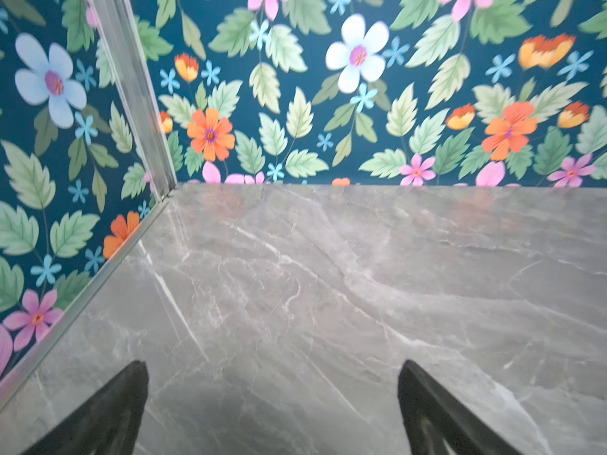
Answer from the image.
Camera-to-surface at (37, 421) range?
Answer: 17.1 cm
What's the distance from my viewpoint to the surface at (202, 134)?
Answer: 44.0 cm
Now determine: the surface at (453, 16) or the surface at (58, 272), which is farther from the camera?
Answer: the surface at (453, 16)
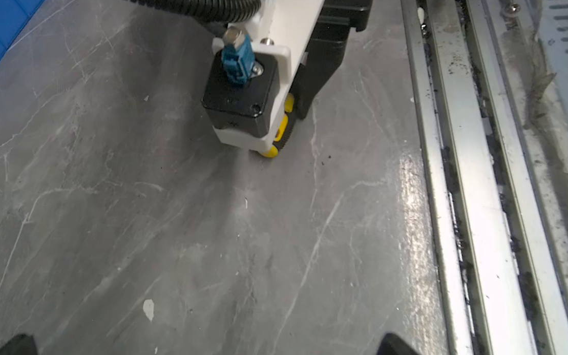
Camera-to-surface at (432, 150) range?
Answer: 28.3 cm
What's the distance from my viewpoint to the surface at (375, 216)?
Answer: 26.4 cm
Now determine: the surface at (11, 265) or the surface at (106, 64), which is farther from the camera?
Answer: the surface at (106, 64)
